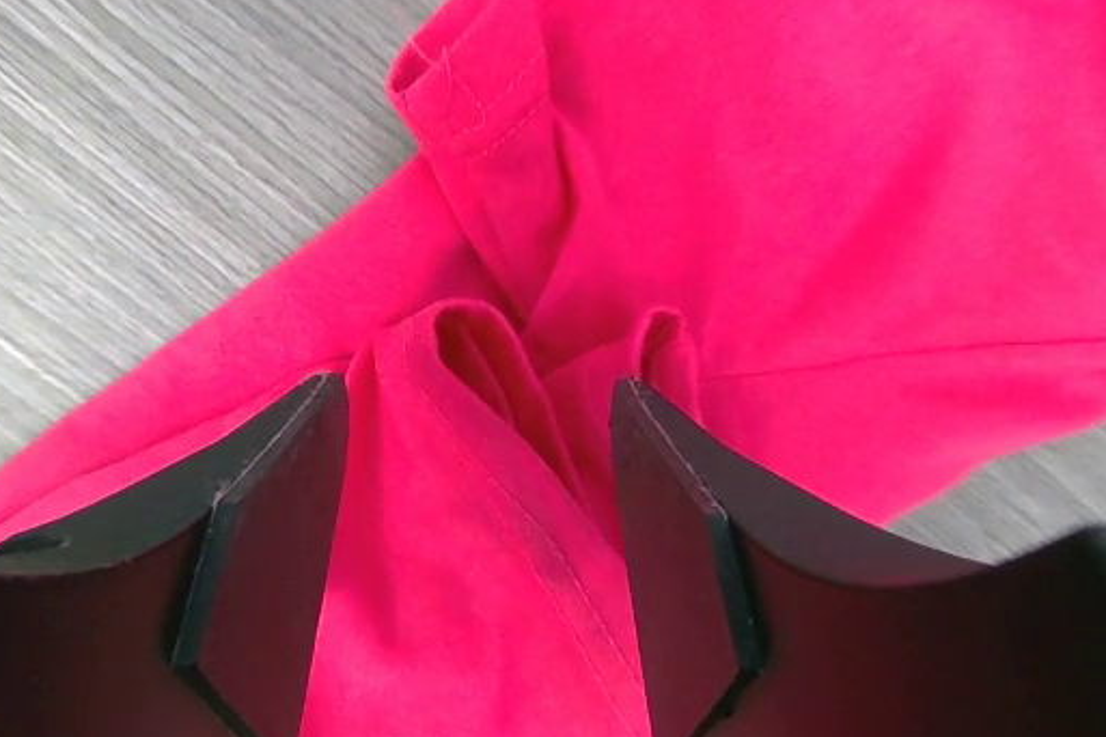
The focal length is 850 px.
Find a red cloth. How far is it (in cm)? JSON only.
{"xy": [792, 115], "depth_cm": 18.4}
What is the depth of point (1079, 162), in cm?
18.3
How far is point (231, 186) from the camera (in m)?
0.194
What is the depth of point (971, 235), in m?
0.182
